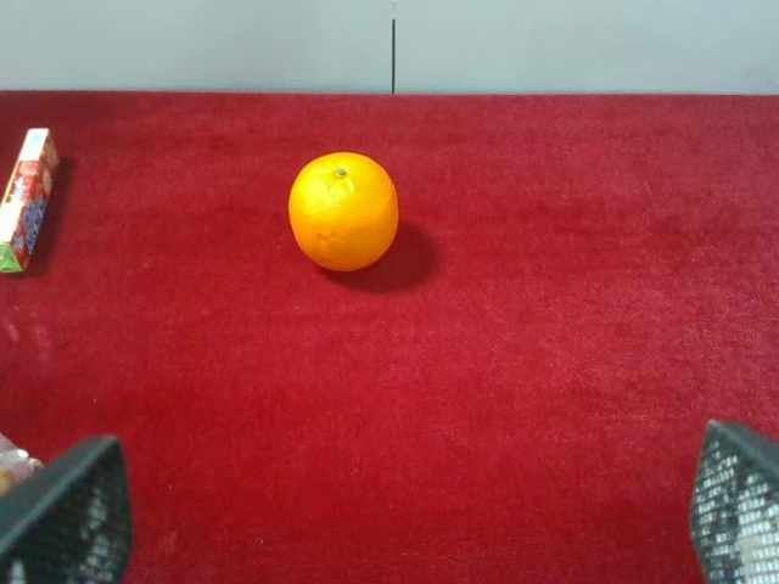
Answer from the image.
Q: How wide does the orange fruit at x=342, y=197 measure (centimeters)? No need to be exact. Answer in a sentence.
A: The orange fruit at x=342, y=197 is roughly 7 centimeters across.
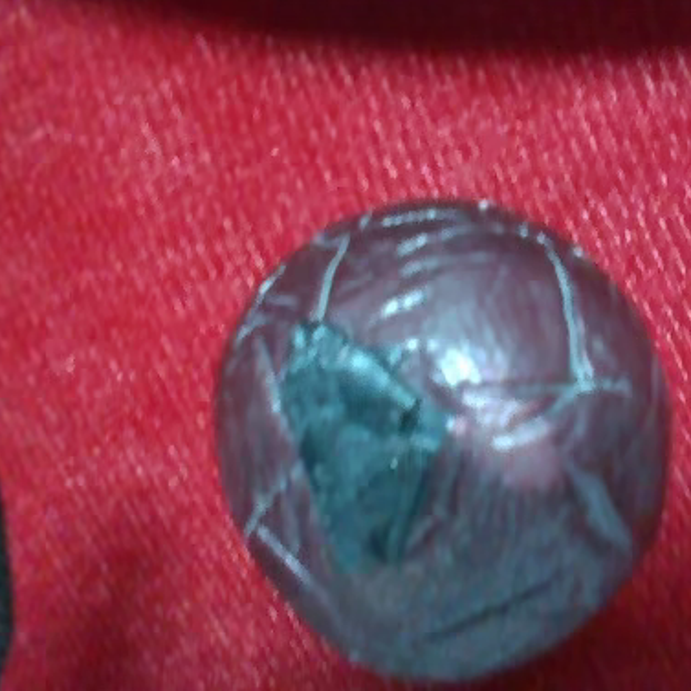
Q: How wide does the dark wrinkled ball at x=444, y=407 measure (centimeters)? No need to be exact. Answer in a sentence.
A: The dark wrinkled ball at x=444, y=407 is roughly 5 centimeters across.
